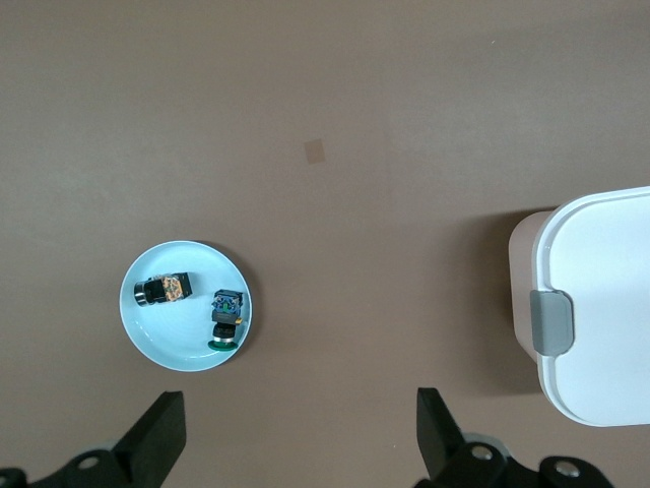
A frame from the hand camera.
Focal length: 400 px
Q1. In the real world, how wide is the white plate (inches)? Tell me briefly.
A1. 7.2 inches wide.

Q2. How far away does the white plate sit from the point where this was shot (inches)? Tell me briefly.
A2. 22.0 inches from the camera.

